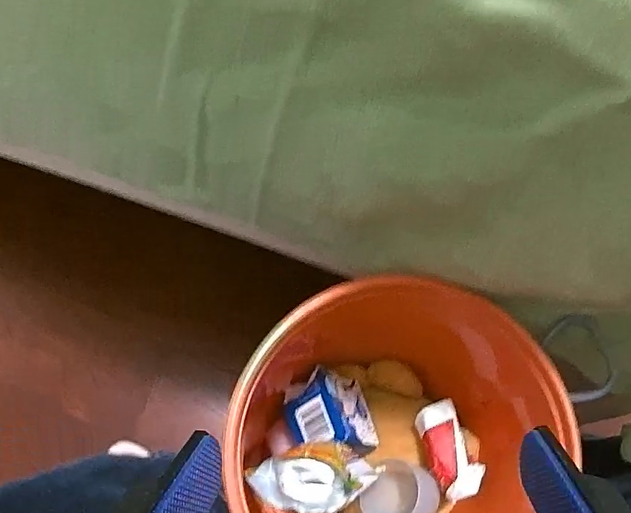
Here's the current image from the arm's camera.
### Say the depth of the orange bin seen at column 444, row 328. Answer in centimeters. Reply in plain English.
33.1 centimeters or so.

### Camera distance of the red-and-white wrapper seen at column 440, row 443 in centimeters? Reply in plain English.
About 34.3 centimeters from the camera.

